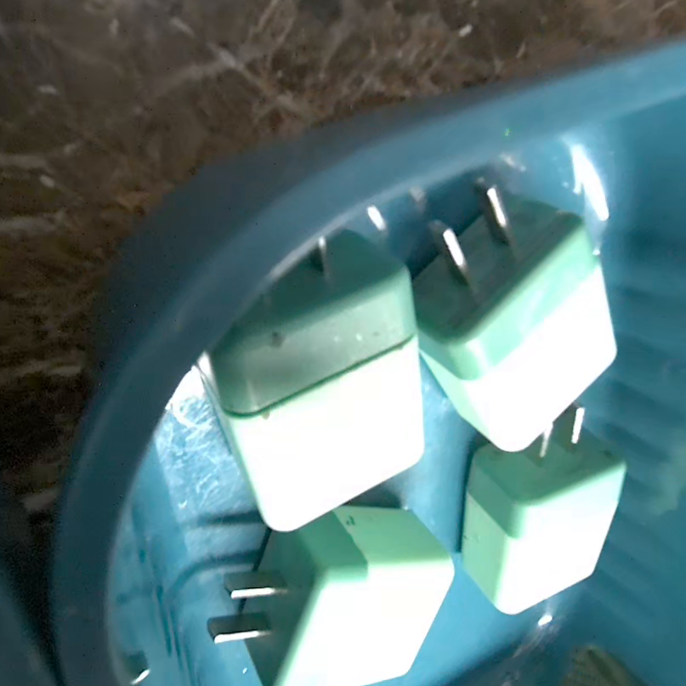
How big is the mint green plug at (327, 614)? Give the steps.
Actual size ≈ 5.6 cm
Endpoints: (261, 681), (420, 521)
Size in the image = √((420 − 261)² + (681 − 521)²) = 226 px
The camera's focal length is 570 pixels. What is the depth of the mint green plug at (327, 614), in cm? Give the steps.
Depth = focal length × actual size ÷ size in the image = 570 × 5.6 ÷ 226 = 14.1 cm
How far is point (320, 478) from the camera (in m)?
0.116
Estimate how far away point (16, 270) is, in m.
0.103
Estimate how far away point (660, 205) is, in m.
0.142
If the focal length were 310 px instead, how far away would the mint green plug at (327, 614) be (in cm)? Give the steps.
Depth = focal length × actual size ÷ size in the image = 310 × 5.6 ÷ 226 = 7.7 cm
